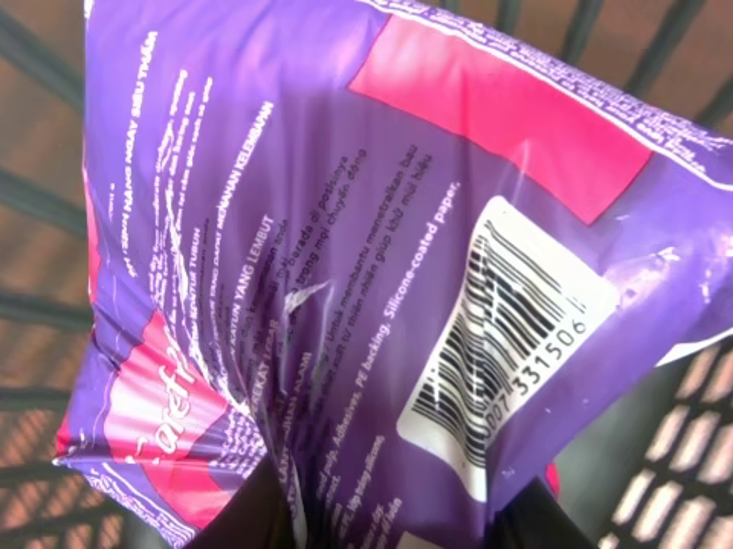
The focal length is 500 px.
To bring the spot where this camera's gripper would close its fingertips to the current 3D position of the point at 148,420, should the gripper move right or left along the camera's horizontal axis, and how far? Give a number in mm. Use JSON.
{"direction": "left", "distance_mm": 45}

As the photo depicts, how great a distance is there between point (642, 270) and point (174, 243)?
0.076 meters

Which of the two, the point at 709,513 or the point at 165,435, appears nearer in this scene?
the point at 165,435

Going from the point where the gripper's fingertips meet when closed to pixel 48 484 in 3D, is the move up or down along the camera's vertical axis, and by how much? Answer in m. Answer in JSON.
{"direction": "down", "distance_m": 0.066}

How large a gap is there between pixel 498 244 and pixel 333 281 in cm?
2.5

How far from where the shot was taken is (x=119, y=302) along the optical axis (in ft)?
0.333

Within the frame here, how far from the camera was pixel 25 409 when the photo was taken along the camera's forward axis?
21.5cm

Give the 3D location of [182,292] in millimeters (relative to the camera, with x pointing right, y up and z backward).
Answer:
(-33, -3, -90)

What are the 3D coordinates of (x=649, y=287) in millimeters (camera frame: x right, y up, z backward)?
(38, -2, -65)

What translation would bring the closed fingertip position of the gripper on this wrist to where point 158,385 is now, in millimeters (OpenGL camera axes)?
(-43, 12, -4)

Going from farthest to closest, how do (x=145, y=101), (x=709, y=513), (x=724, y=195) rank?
(x=709, y=513) → (x=145, y=101) → (x=724, y=195)

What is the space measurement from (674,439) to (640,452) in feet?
0.088

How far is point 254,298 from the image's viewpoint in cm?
8.2

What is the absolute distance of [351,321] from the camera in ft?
0.251

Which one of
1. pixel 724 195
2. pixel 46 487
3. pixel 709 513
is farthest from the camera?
pixel 46 487

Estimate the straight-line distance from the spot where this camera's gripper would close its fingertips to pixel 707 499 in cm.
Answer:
17.0

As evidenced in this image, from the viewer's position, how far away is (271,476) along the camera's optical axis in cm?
7.3

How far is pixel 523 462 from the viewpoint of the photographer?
0.228ft

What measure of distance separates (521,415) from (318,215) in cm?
4.3

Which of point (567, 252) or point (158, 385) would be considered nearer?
point (567, 252)

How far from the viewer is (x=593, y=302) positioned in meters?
0.067

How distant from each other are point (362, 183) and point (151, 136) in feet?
0.141

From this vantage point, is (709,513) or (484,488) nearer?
(484,488)

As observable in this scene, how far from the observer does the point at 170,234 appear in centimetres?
9.0

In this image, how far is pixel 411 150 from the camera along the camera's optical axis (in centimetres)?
7.5

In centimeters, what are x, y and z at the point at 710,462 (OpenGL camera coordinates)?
(14.1, -7.7, -19.7)

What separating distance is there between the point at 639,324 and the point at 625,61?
21.3cm
